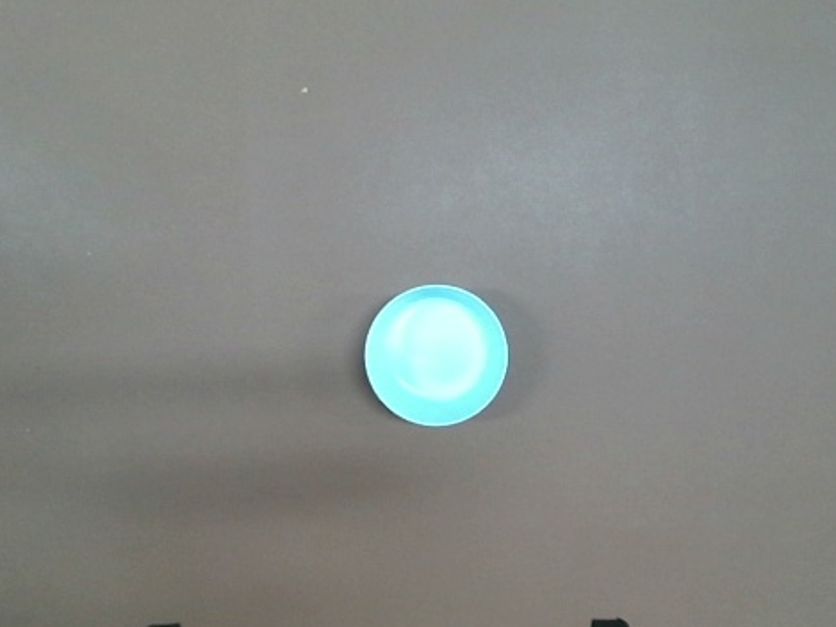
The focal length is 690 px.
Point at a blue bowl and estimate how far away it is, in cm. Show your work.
Position in the image: (435, 339)
Opposite edges: (366, 355), (507, 355)
Span in pixels = 507 - 366 = 141 px
Actual span: about 11.9 cm
Distance from the camera = focal length * actual span / span in pixels = 690 * 11.9 / 141 = 58.2 cm
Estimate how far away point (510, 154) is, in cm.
58.2
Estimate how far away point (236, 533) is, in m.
0.64
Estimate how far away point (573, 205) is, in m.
0.59
